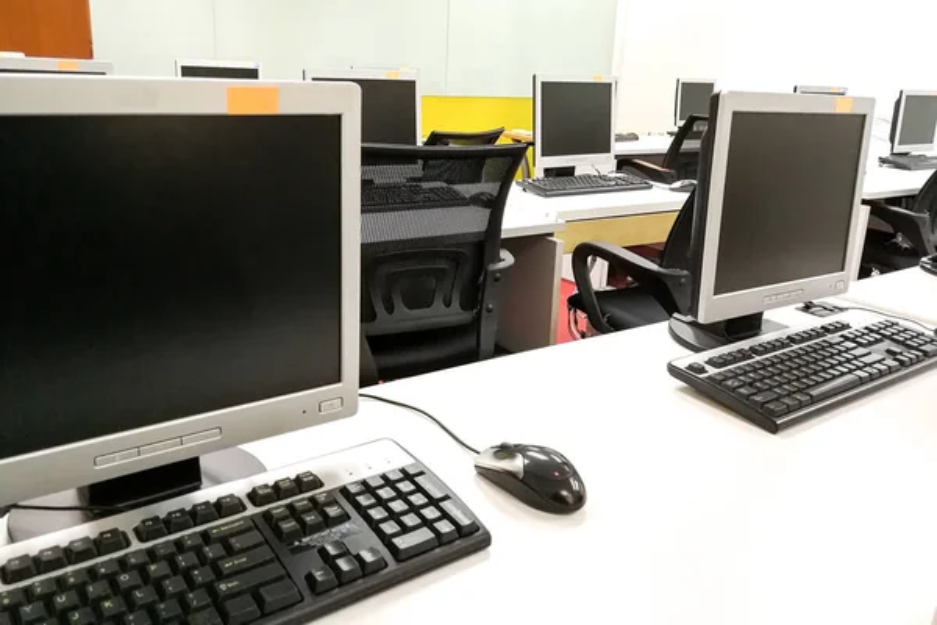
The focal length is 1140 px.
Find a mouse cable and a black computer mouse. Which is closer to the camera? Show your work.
Mouse cable: at (423, 414), depth ~ 131.2 cm
Black computer mouse: at (534, 477), depth ~ 114.4 cm
Compare the depths: 114.4 < 131.2
Answer: black computer mouse
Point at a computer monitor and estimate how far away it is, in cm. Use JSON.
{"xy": [773, 208], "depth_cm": 149.1}
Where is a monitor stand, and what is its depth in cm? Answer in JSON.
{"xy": [135, 491], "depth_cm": 111.2}
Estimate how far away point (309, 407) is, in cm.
114.4
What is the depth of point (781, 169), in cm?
147.3
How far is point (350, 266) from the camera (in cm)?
113.4
